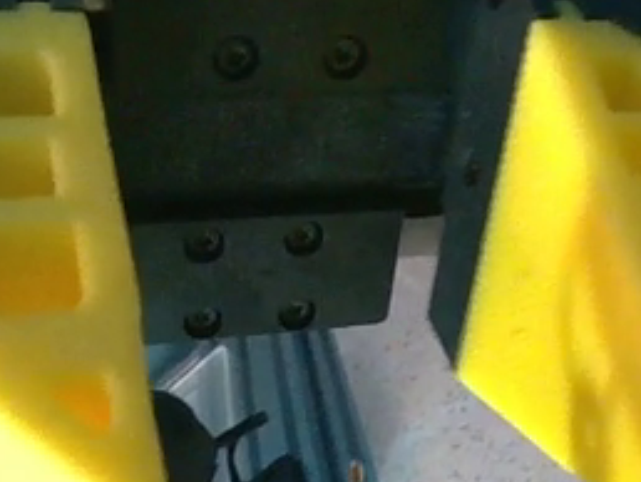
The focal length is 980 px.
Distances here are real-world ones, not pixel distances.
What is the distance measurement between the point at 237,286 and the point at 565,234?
60mm

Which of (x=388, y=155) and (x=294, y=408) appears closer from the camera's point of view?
(x=388, y=155)

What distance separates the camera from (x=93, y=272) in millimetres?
88

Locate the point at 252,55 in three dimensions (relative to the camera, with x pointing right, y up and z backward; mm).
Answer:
(-9, 26, -139)

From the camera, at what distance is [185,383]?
0.751 metres

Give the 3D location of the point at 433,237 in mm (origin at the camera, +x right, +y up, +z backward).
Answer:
(20, 0, -168)

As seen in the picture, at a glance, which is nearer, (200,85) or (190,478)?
(200,85)

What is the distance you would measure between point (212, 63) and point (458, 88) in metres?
0.038

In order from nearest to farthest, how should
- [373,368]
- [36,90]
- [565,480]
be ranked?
[36,90] < [565,480] < [373,368]

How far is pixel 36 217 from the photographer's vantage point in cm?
9.1

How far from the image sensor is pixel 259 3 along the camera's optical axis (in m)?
0.136

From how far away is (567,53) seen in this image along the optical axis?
0.120 m

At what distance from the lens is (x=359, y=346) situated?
612 mm

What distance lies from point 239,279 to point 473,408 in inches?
13.96

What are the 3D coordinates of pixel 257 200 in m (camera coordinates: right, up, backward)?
(-0.010, 0.006, -0.152)

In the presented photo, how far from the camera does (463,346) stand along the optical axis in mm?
149

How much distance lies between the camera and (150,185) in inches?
5.77

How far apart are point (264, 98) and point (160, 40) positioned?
0.056ft

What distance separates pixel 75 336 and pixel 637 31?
8.2 cm

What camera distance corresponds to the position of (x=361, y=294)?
16.4cm

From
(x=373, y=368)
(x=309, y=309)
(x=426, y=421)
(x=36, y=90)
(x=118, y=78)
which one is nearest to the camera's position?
(x=36, y=90)

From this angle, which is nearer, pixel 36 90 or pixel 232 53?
pixel 36 90

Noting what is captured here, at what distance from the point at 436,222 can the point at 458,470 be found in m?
0.324
